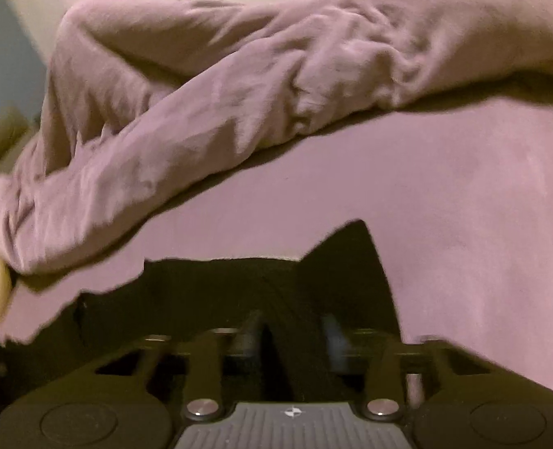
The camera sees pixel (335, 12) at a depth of 33 centimetres.
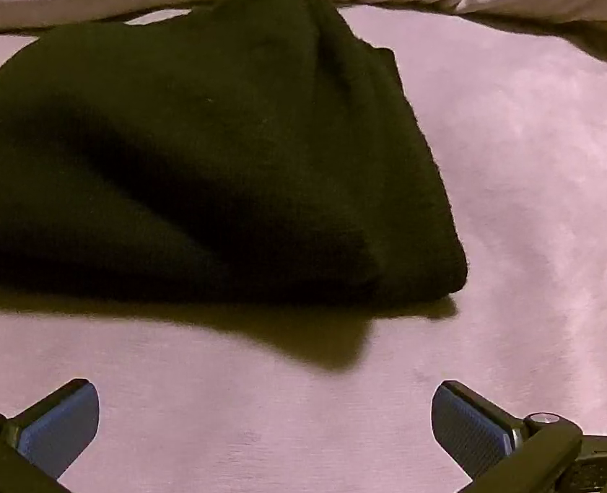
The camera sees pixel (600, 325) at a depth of 27 centimetres.
